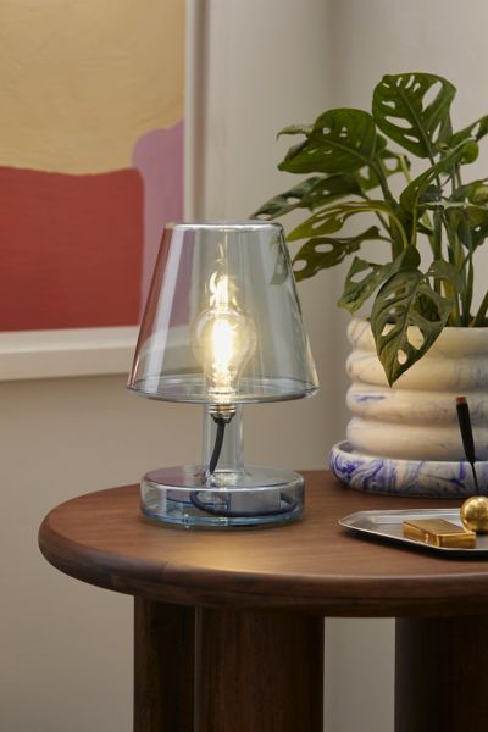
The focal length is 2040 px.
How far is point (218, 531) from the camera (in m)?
1.71
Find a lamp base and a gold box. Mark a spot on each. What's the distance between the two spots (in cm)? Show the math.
Lamp base: at (222, 497), depth ≈ 172.4 cm
Gold box: at (439, 533), depth ≈ 163.5 cm
Offset across the image ≈ 17.6 cm
Depth offset = 172.4 - 163.5 = 8.9 cm
Straight-line distance = √(offset across the image² + depth offset²) = √(17.6² + 8.9²) = 19.7 cm
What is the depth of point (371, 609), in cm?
155.2
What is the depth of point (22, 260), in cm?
217.3
